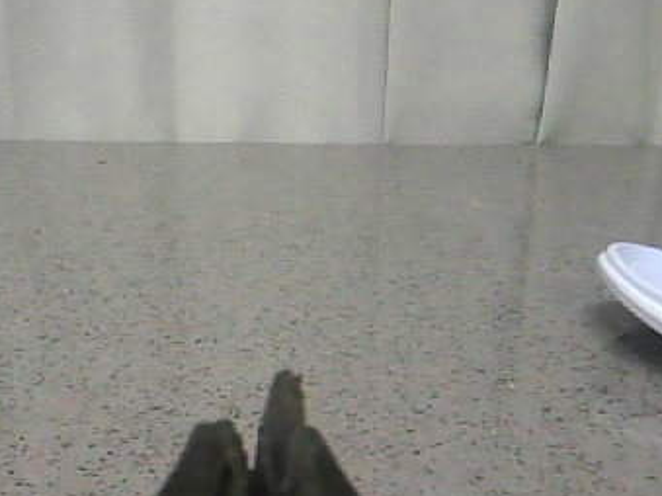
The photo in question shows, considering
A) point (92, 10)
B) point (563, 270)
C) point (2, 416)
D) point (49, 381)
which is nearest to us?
point (2, 416)

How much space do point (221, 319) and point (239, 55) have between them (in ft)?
1.189

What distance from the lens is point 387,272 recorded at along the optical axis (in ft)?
1.579

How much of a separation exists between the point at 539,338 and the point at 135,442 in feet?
0.588

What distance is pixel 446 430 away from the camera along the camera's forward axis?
33.0 centimetres

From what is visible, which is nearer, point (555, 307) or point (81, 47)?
point (555, 307)

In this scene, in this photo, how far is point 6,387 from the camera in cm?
35.2

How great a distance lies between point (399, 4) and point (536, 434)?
455mm

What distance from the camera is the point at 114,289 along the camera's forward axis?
45.0 centimetres

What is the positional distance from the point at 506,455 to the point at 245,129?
480mm

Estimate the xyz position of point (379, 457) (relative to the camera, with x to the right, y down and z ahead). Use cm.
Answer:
(1.6, 6.9, 31.2)

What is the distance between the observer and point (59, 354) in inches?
14.98

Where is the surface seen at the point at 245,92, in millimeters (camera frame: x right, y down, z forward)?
(-67, -120, 741)

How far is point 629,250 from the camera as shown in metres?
0.413

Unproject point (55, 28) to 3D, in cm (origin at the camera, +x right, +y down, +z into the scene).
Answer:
(-20.7, -16.5, 71.6)

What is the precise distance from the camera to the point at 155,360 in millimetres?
377

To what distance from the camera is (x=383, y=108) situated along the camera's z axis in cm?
74.3

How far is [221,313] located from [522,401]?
0.141 metres

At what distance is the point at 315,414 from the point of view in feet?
1.107

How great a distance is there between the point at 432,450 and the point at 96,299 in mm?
190

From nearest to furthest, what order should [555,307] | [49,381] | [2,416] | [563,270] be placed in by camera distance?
1. [2,416]
2. [49,381]
3. [555,307]
4. [563,270]

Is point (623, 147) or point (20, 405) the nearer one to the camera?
point (20, 405)

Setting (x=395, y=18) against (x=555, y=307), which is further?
(x=395, y=18)
